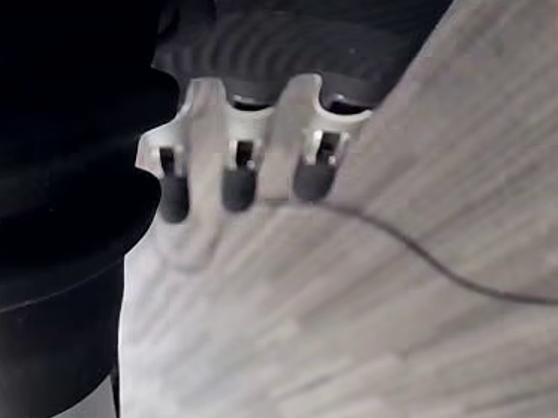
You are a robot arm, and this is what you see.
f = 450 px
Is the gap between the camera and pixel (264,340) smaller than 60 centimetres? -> nope
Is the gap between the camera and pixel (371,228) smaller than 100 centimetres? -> yep
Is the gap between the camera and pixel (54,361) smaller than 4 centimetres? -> nope
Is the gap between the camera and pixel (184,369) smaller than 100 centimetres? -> nope
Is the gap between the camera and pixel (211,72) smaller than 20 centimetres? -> yep
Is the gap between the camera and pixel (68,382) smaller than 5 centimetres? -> nope
